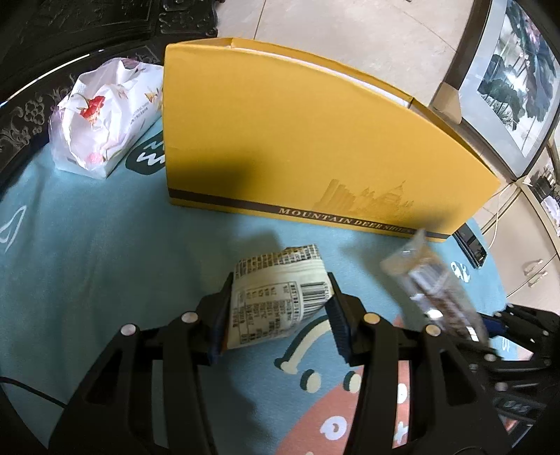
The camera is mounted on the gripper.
Comparing the spot at pixel column 218, row 278 and the spot at pixel column 222, row 396, the more distant object is the spot at pixel column 218, row 278.
In camera coordinates, the spot at pixel column 418, row 81 has a depth of 0.367 meters.
From where the picture was taken, the spot at pixel column 130, row 252 is about 0.124 meters away.
The 3D distance between the spot at pixel column 418, row 81 and the spot at pixel column 218, row 278 comes to 0.598 meters.
The scene depth at the spot at pixel column 194, row 127 is 0.109 meters.
